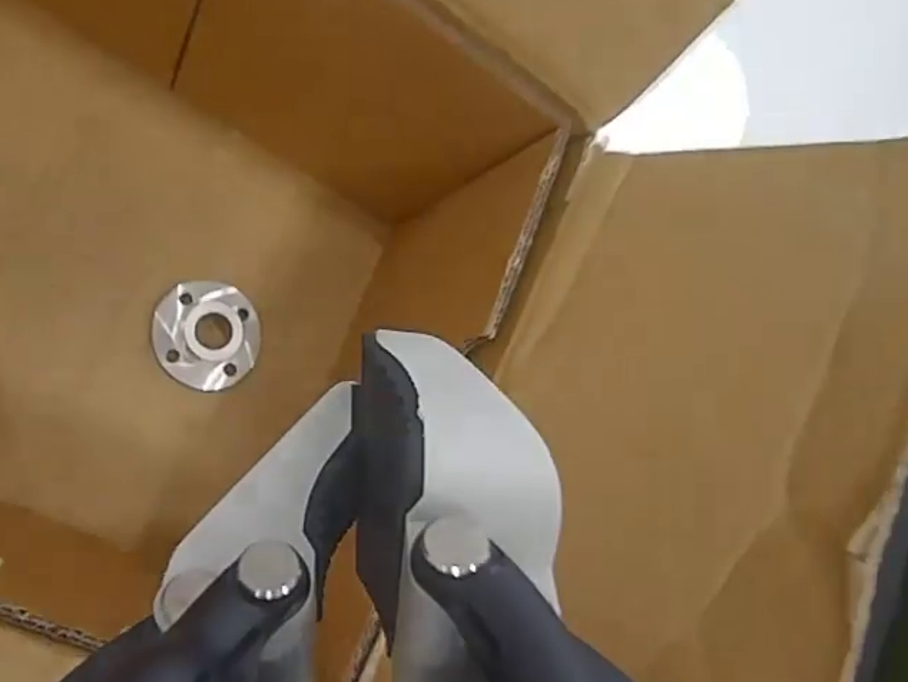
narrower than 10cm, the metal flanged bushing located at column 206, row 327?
yes

